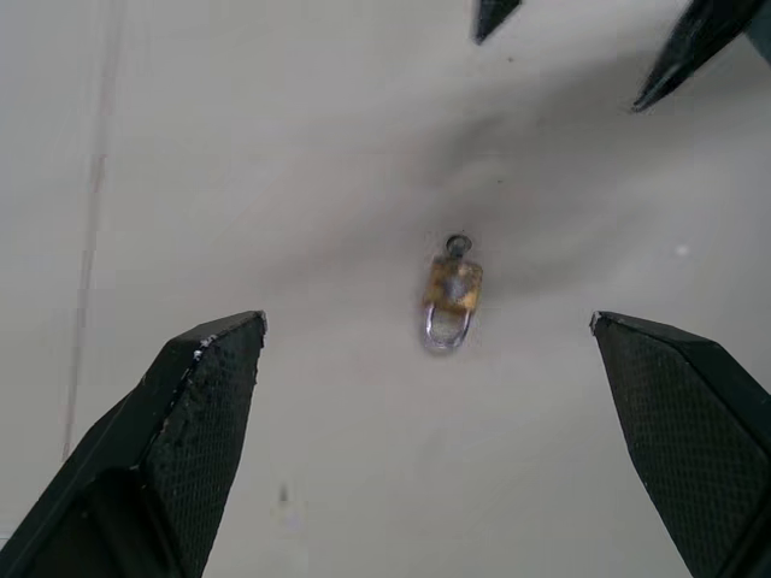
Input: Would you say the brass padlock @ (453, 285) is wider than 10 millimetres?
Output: yes
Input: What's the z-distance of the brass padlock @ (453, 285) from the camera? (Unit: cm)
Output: 20.8
